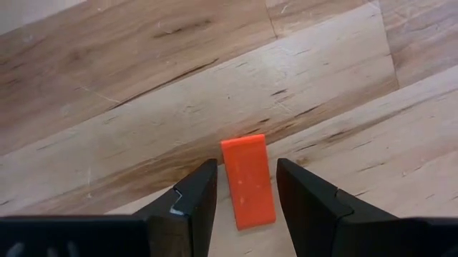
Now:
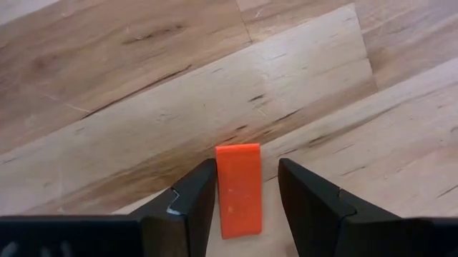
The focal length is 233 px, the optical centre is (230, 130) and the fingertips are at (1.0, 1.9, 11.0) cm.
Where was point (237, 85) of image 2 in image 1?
[260, 79]
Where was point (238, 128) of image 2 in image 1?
[261, 121]
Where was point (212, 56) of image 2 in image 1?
[238, 51]
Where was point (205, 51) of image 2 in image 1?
[231, 45]
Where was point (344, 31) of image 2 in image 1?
[367, 28]
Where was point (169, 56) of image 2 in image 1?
[196, 50]
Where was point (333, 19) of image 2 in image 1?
[357, 16]
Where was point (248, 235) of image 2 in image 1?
[262, 224]
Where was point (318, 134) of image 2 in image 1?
[338, 129]
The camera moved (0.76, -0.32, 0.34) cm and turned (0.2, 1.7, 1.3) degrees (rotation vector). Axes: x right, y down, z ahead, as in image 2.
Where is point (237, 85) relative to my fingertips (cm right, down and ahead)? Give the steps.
In image 1: (260, 79)
Lens distortion: small
With the camera's turn undone = (260, 79) rotated by (-0.2, -1.7, -1.3) degrees = (252, 79)
Disparity in x = 252 − 237 = 15 px
Pixels from centre = 252 − 230 = 22 px
Depth = (focal length × move right − pixels from centre × move ahead) / disparity = (233 × 0.76 − 22 × 0.34) / 15 = (177.08 − 7.48) / 15 = 169.6 / 15 = 11.3 cm
Right of the camera = (x − centre x) × depth / focal length = (237 − 230) × 11.3 / 233 = 0.3 cm
Down from the camera = (y − centre y) × depth / focal length = (85 − 130) × 11.3 / 233 = -2.2 cm
From the fingertips = (right, down, depth) − fingertips = (0.3, -2.2, 11.3) − (1.0, 1.9, 11.0) = (-0.7, -4.1, 0.3) cm
Between the fingers? no
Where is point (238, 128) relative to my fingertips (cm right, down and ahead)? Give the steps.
In image 1: (261, 121)
Lens distortion: small
With the camera's turn undone = (261, 121) rotated by (-0.2, -1.7, -1.3) degrees = (254, 121)
Disparity in x = 254 − 238 = 16 px
Pixels from centre = 254 − 230 = 24 px
Depth = (focal length × move right − pixels from centre × move ahead) / disparity = (233 × 0.76 − 24 × 0.34) / 16 = (177.08 − 8.16) / 16 = 168.92 / 16 = 10.6 cm
Right of the camera = (x − centre x) × depth / focal length = (238 − 230) × 10.6 / 233 = 0.4 cm
Down from the camera = (y − centre y) × depth / focal length = (128 − 130) × 10.6 / 233 = -0.1 cm
From the fingertips = (right, down, depth) − fingertips = (0.4, -0.1, 10.6) − (1.0, 1.9, 11.0) = (-0.6, -2.0, -0.4) cm
Between the fingers? no
